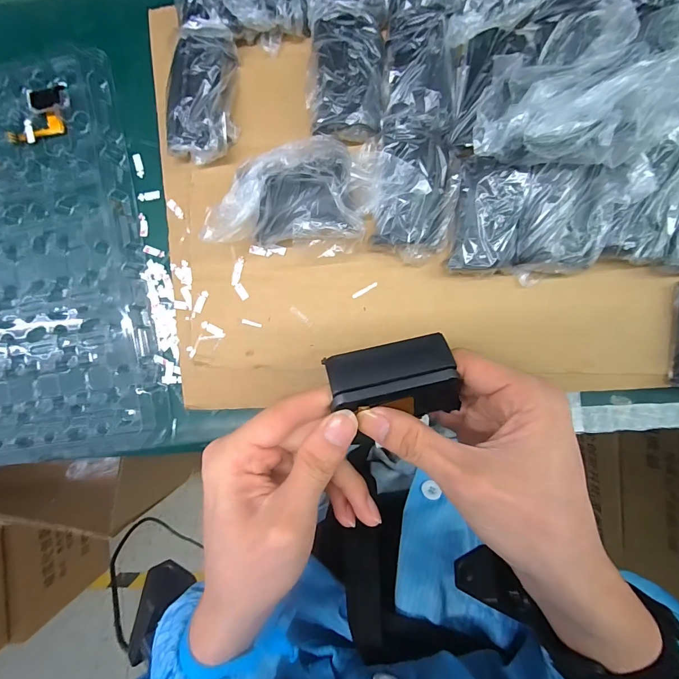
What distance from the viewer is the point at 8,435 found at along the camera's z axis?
11.62 inches

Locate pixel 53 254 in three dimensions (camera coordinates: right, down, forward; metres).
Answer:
(-0.227, -0.067, 0.289)

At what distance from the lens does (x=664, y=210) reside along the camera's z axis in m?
0.228

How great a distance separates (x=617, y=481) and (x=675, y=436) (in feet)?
0.527

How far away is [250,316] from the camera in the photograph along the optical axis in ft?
0.893

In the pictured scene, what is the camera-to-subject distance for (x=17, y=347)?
11.45 inches

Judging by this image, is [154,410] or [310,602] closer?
[154,410]

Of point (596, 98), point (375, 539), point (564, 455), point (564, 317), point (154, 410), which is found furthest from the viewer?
point (375, 539)

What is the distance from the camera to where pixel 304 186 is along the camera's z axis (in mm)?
241

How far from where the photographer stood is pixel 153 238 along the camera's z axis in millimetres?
286

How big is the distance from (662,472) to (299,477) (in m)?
0.695

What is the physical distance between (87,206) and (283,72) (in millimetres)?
180

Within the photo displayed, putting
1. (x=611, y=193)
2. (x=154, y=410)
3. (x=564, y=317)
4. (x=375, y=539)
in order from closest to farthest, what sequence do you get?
(x=611, y=193) → (x=564, y=317) → (x=154, y=410) → (x=375, y=539)

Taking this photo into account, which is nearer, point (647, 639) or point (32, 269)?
point (647, 639)

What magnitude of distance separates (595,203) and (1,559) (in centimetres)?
114.9

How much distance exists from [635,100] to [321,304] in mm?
212

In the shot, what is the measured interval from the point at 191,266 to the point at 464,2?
9.96 inches

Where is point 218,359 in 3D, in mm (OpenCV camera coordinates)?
(-92, 15, 277)

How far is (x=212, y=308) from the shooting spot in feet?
0.902

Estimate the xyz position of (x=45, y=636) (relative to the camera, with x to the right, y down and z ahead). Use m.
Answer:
(-0.994, 1.004, 1.216)

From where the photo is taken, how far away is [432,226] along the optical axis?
239 millimetres

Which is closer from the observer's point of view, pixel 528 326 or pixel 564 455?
pixel 564 455

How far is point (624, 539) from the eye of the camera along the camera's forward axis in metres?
0.669
